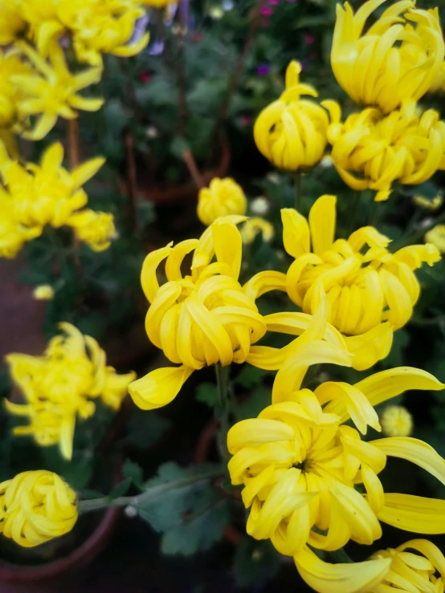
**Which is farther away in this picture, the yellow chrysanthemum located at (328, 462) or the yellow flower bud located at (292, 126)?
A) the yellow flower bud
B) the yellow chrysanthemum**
A

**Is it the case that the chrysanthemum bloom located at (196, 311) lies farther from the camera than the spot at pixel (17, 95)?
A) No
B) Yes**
A

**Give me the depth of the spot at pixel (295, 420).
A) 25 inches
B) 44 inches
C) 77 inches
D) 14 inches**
D

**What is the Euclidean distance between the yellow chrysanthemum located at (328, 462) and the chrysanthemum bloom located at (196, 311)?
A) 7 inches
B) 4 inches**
B

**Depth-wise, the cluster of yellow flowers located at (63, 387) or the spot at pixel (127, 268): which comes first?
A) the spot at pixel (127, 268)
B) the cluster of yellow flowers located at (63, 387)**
B

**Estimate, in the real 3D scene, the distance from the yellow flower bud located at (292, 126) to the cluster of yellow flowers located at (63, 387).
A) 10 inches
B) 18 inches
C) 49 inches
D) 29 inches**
A

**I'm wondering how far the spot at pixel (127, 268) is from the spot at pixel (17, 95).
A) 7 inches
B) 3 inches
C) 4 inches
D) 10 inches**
D

